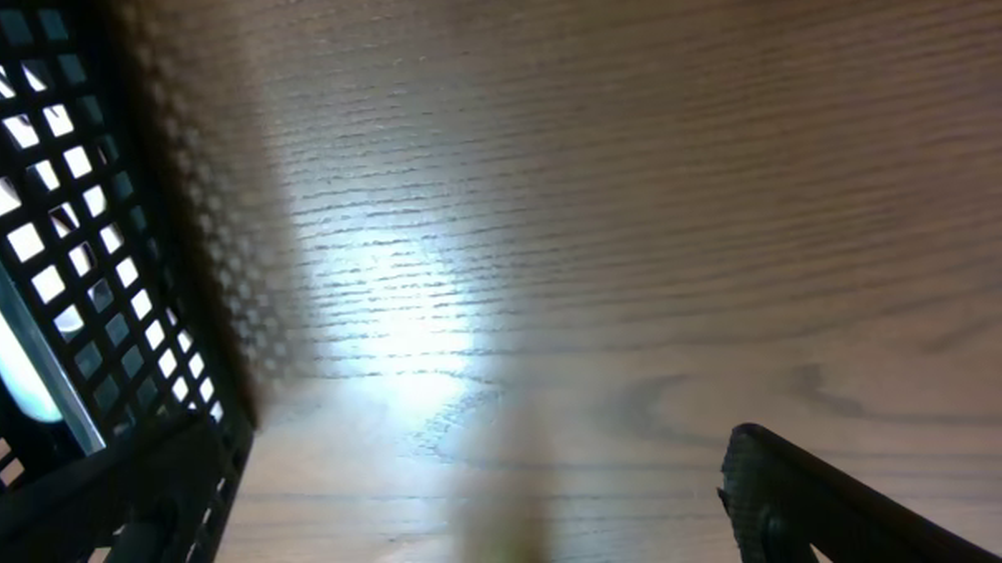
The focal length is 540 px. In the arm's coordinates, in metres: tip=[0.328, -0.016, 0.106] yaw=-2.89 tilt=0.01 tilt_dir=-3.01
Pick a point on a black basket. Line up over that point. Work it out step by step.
Black basket: pixel (53, 206)
Where the gripper would land: (466, 223)
Offset right in the image ~ -0.115 m
Offset up in the image ~ 0.023 m
Image right, in the arm's axes = (cos(yaw), sin(yaw)) = (cos(-2.89), sin(-2.89)) = (-0.969, -0.249)
Image up, in the arm's axes = (-sin(yaw), cos(yaw)) = (0.249, -0.969)
Move = offset right * image right + offset up * image up = -0.115 * (-0.969, -0.249) + 0.023 * (0.249, -0.969) = (0.117, 0.006) m
Target = tip + move = (0.328, -0.016) + (0.117, 0.006) = (0.445, -0.010) m
Distance to move = sqrt(0.117**2 + 0.006**2) = 0.117 m
Lined up to begin with (within 0.02 m)? 0.117 >= 0.02, so no
